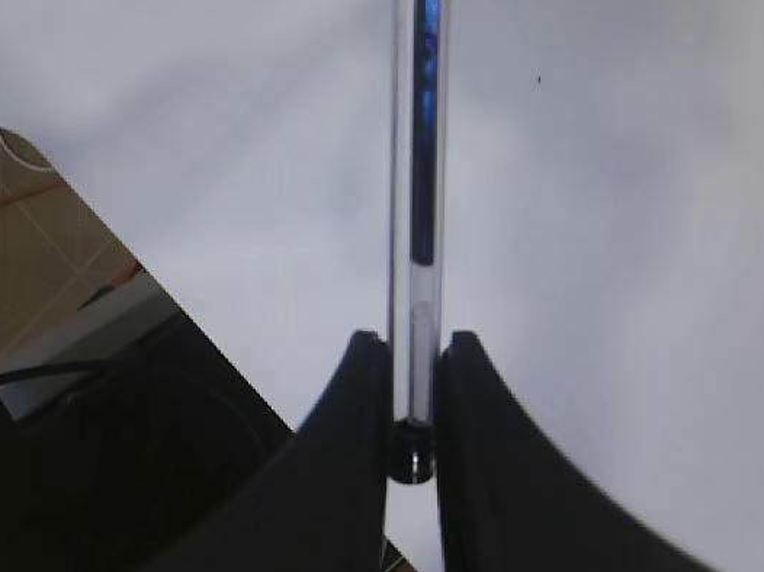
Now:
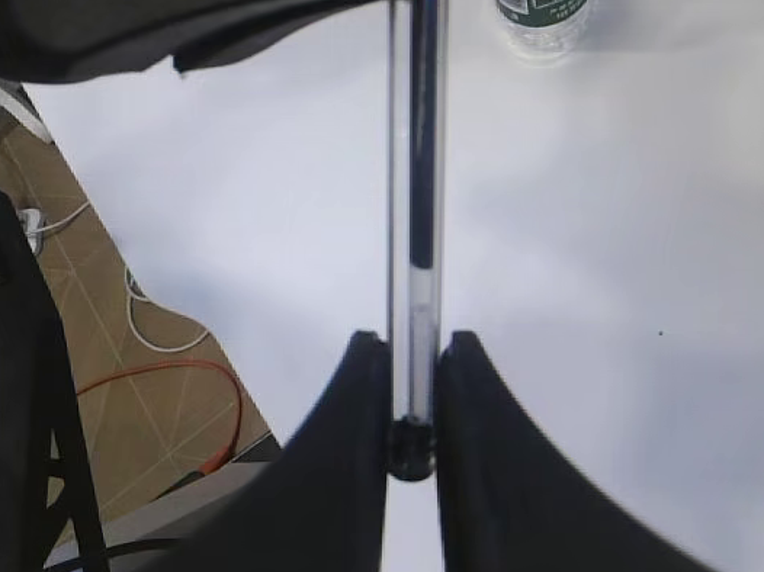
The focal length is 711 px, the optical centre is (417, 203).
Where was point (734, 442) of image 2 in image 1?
[619, 187]
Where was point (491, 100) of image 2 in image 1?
out of view
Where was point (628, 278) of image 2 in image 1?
[505, 23]
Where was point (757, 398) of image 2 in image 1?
[643, 138]
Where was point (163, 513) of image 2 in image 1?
[69, 331]
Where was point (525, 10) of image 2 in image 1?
out of view
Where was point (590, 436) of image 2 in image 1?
[471, 201]
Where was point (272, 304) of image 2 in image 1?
[99, 100]
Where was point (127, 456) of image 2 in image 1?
[35, 280]
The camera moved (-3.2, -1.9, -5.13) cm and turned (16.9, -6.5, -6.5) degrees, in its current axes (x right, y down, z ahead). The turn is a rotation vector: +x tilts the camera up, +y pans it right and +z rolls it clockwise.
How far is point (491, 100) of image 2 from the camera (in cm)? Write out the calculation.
In image 1: out of view, so can't triangulate
Depth: about 46.9 cm
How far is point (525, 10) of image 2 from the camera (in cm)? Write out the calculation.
In image 1: out of view, so can't triangulate
Depth: about 43.4 cm
